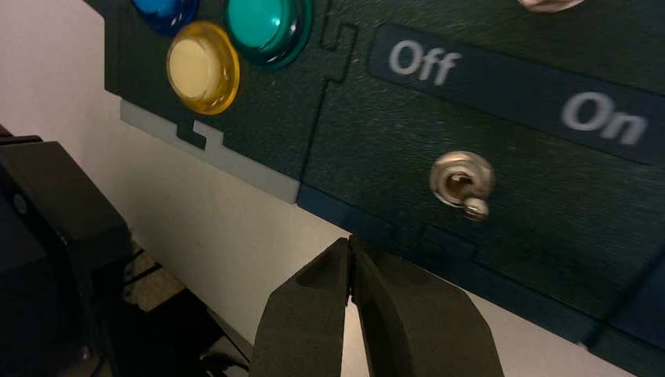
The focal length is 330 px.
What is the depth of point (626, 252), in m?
0.084
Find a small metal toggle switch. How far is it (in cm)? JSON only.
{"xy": [462, 183], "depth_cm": 9.6}
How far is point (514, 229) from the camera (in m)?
0.094
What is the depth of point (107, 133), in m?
0.305
